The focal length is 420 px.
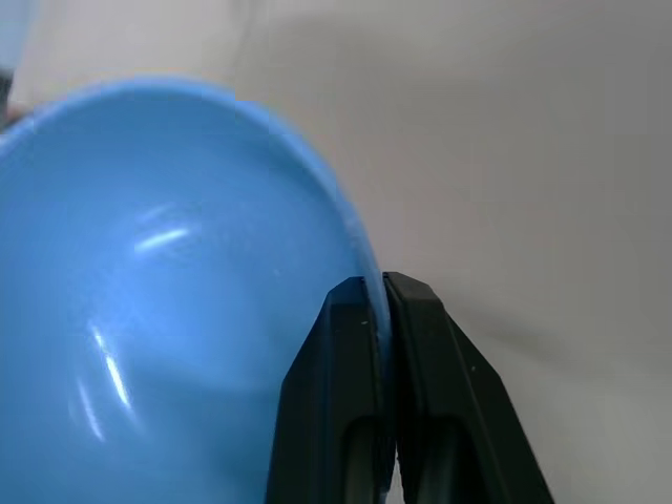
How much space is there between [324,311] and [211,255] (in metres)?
0.073

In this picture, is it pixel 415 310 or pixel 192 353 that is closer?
pixel 415 310

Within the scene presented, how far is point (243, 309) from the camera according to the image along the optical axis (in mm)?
133

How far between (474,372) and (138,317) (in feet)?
0.389

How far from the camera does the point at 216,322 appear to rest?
0.137m

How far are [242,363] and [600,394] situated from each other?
107mm

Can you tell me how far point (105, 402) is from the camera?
5.44 inches

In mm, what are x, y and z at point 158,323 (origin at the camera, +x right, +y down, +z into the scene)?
(-62, 24, 141)

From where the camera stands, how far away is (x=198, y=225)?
0.133 m

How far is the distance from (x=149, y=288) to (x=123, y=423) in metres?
0.046

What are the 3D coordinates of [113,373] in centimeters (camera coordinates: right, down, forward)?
(-7.7, 4.1, 14.0)

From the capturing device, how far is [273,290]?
12.6 centimetres

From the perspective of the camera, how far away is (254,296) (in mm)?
130

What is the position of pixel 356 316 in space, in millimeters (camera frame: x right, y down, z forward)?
(3, 11, 71)

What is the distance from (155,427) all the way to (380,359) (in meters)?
0.102

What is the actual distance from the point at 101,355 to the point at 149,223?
4.9 cm

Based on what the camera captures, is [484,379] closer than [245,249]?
Yes

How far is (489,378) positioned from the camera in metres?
0.065

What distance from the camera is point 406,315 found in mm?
71

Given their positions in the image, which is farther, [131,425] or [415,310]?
[131,425]

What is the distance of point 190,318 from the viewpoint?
0.140 meters
